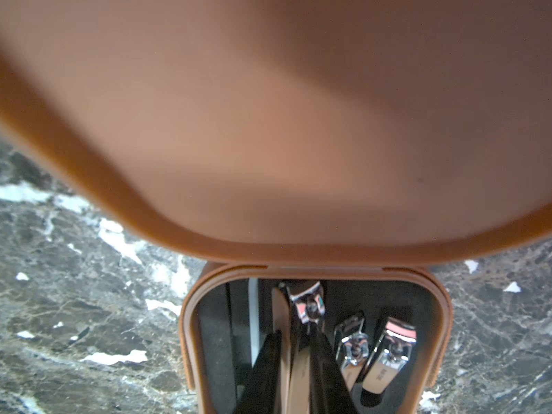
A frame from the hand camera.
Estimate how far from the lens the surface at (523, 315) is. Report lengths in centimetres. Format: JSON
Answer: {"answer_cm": 11.0}
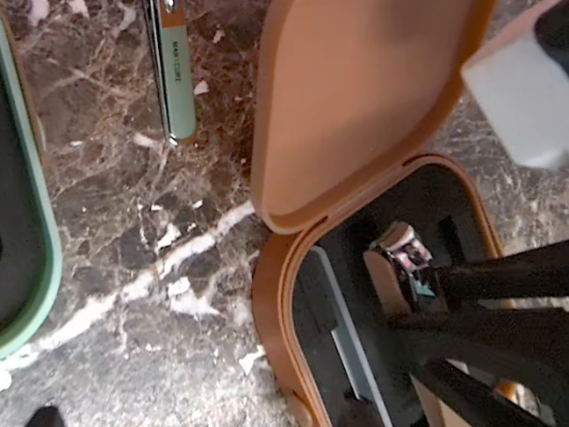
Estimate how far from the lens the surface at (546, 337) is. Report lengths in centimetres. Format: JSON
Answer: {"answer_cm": 17.0}
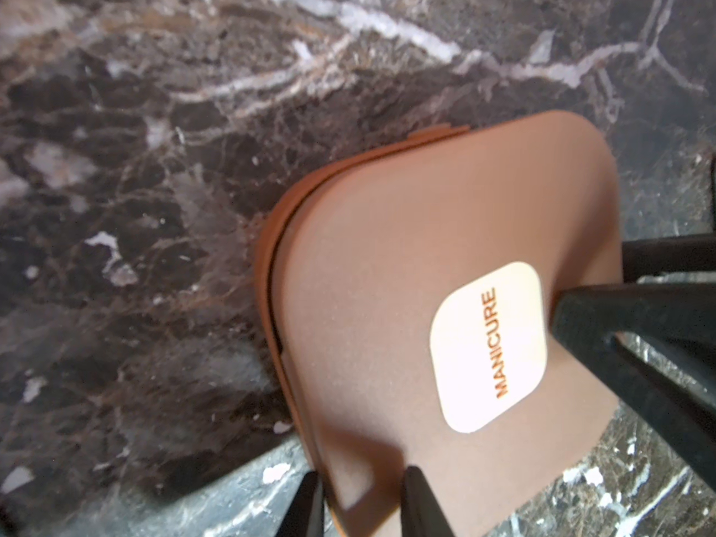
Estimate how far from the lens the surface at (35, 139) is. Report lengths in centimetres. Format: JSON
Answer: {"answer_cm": 7.7}
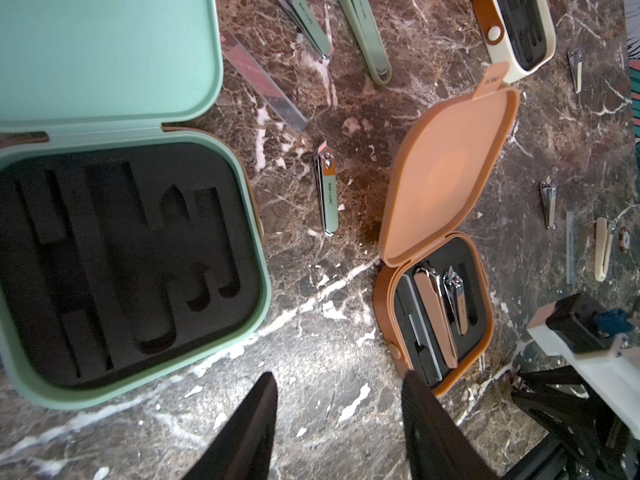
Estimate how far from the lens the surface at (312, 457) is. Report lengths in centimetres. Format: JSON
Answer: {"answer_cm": 18.7}
